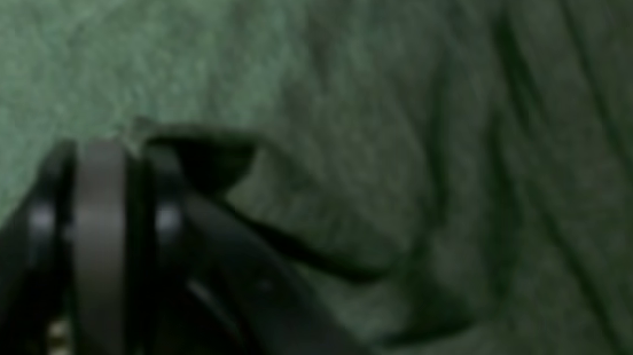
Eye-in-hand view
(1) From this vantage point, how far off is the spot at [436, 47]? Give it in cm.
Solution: 18.0
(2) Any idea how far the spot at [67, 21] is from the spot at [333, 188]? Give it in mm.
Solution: 129
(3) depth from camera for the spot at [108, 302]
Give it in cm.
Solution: 8.7
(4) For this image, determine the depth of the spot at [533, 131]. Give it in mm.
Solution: 168
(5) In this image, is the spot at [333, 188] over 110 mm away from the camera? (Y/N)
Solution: Y
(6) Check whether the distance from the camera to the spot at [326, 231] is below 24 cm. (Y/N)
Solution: Y
